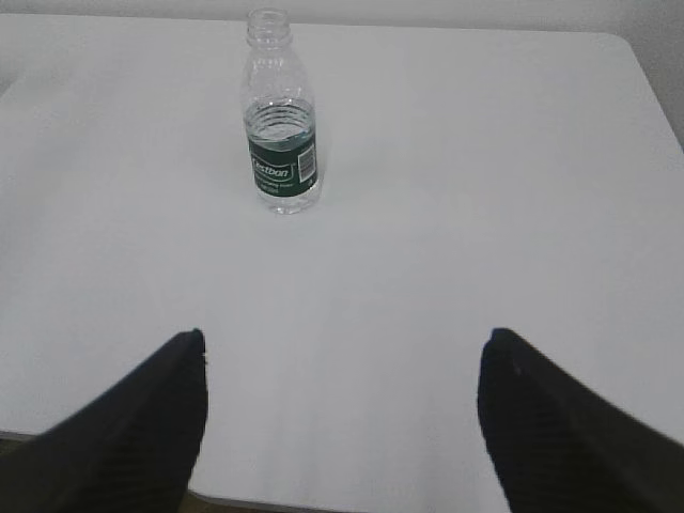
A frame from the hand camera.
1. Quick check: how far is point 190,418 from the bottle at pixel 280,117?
326 mm
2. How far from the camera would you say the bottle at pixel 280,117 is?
406 mm
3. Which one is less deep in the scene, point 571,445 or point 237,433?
Point 571,445
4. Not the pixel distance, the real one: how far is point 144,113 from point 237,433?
373 mm
